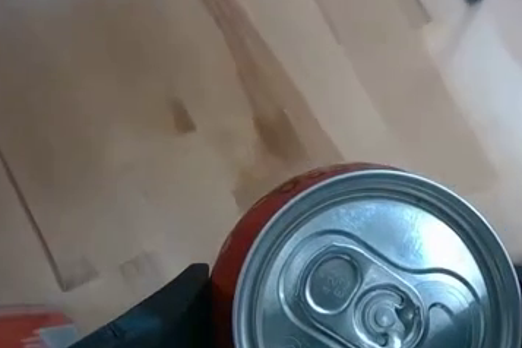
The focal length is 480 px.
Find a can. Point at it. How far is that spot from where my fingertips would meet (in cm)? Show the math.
Where the fingertips would meet: pixel (371, 289), depth ≈ 10.9 cm
Can: pixel (366, 291), depth ≈ 9.1 cm
Forward = object depth - fingertip depth = 9.1 - 10.9 = -1.8 cm
Right of the fingertips ≈ -0.3 cm
Down from the fingertips ≈ -0.3 cm
Total distance = √(forward² + right² + down²) = √((-1.8)² + (-0.3)² + (-0.3)²) = 1.8 cm
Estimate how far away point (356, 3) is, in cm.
26.6
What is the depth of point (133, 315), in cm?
7.8
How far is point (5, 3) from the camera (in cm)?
23.6
